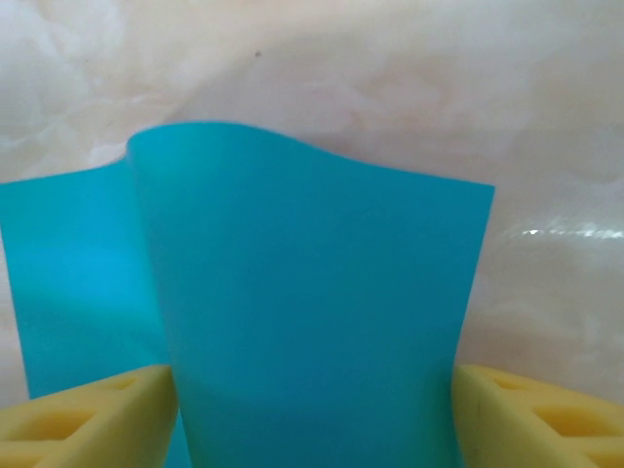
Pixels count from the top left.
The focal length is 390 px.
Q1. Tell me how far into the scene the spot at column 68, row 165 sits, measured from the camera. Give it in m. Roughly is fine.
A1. Approx. 0.12 m.

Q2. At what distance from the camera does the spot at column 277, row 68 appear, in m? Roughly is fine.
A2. Approx. 0.10 m.

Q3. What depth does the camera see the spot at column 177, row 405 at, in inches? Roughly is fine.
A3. Approx. 4 in.

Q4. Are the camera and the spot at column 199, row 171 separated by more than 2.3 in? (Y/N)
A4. Y.

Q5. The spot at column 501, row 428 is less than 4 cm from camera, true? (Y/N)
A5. N.

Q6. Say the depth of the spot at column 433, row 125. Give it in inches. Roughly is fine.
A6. Approx. 4 in.

